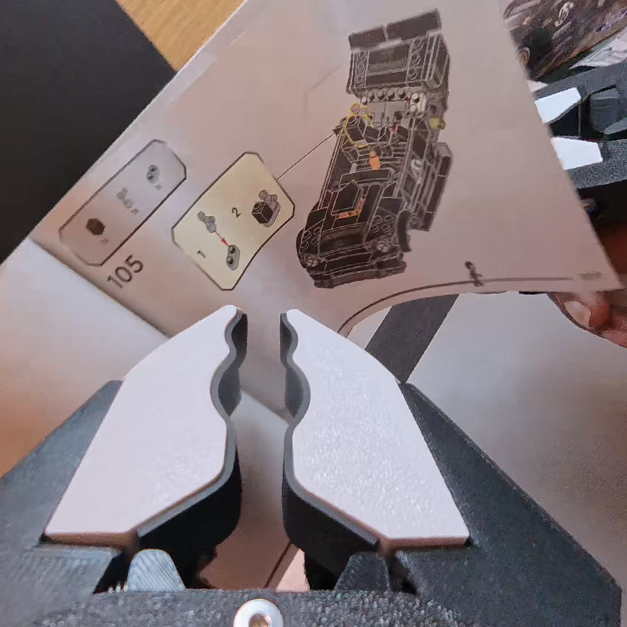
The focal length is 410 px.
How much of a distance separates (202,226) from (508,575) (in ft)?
0.458

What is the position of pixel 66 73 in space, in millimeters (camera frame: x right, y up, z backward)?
(-82, 78, -132)

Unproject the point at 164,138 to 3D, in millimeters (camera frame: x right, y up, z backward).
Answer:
(-54, 61, -145)

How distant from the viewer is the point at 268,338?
0.181m

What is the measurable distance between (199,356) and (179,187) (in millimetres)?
79

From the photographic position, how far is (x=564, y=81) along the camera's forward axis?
0.642 feet

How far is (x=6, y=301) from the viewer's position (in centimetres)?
11.1

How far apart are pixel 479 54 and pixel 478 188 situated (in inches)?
1.46

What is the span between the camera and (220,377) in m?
0.093

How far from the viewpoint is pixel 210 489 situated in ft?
0.214

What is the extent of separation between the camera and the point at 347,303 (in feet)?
0.644

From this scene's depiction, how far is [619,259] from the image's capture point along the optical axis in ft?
0.510

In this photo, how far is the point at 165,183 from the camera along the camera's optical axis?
0.480 feet

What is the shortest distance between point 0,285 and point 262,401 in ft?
0.351

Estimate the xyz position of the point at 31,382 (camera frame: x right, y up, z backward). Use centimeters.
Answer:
(-8.4, -2.1, -11.1)

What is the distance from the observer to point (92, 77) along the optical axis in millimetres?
137
